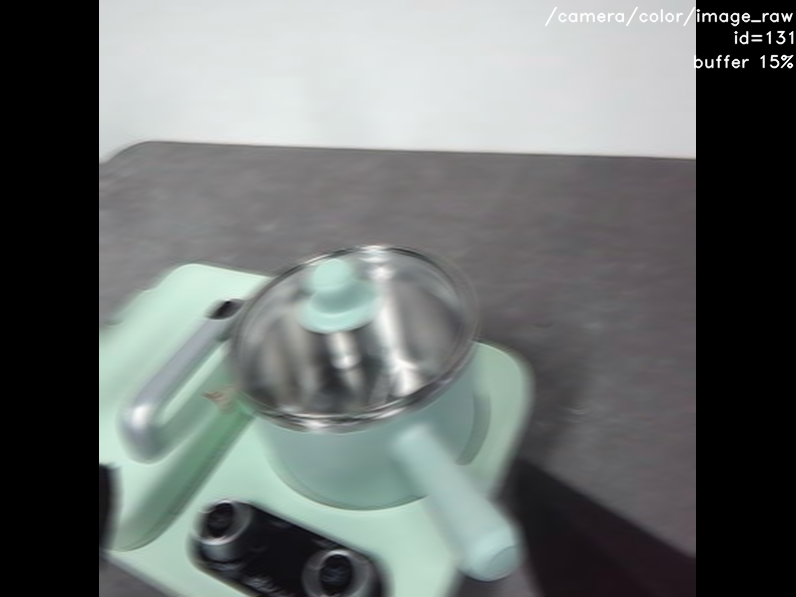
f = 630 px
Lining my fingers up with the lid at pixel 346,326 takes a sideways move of 1.9 cm right.
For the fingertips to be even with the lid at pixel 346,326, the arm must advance 23.6 cm.
